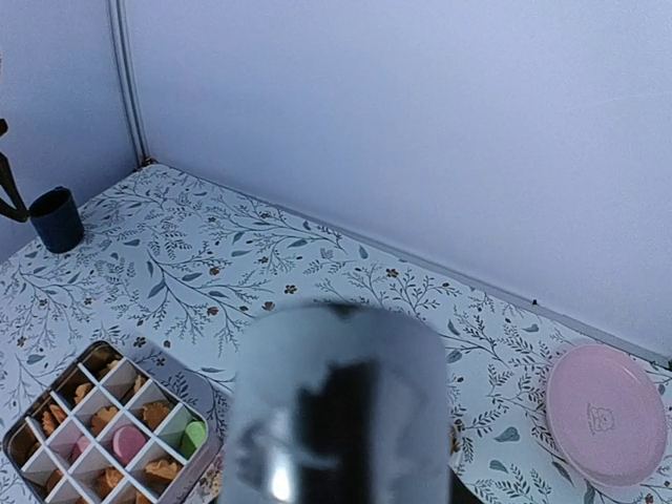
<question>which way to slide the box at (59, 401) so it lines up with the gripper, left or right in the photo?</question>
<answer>right</answer>
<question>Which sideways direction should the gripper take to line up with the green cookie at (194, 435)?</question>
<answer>left</answer>
